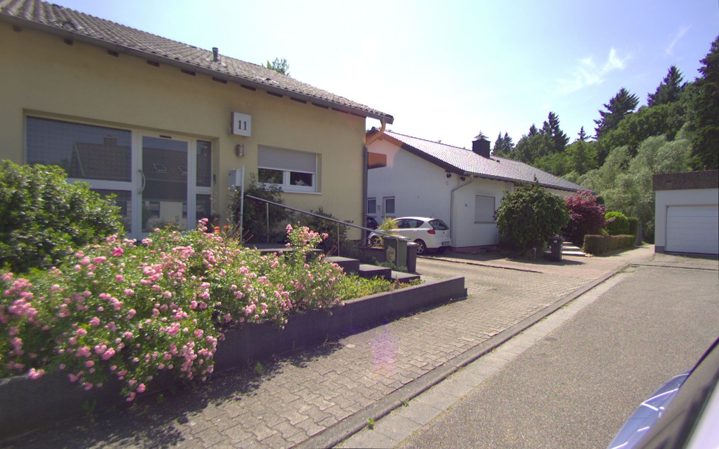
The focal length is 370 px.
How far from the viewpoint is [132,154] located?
6845mm

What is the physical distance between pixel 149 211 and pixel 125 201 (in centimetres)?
43

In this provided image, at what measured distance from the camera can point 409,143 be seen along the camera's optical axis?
730 inches

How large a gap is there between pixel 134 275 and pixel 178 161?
15.8 feet

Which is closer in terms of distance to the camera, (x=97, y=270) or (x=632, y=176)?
(x=97, y=270)

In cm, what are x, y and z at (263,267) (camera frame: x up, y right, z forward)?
(-59, -117, 480)

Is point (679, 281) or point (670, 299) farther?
point (679, 281)

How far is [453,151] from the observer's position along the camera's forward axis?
71.7 ft

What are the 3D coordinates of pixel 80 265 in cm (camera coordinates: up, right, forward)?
(-33, -208, 282)

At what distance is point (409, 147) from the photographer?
18.7 m

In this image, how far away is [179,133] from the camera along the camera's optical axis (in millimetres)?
7189

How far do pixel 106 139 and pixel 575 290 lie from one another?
9.92 m

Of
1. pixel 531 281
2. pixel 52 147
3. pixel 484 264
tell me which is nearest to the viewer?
pixel 52 147

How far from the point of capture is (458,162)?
1766 centimetres

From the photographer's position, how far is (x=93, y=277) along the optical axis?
300 centimetres

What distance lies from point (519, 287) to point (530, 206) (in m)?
7.18

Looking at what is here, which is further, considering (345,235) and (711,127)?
(711,127)

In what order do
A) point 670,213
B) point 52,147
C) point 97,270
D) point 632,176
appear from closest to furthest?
point 97,270
point 52,147
point 670,213
point 632,176

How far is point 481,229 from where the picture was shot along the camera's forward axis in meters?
18.4

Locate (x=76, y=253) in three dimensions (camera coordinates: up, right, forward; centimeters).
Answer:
(-28, -246, 328)

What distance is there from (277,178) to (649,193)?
5300 centimetres

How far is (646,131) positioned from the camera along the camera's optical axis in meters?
67.3

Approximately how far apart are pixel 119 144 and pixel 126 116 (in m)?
0.60
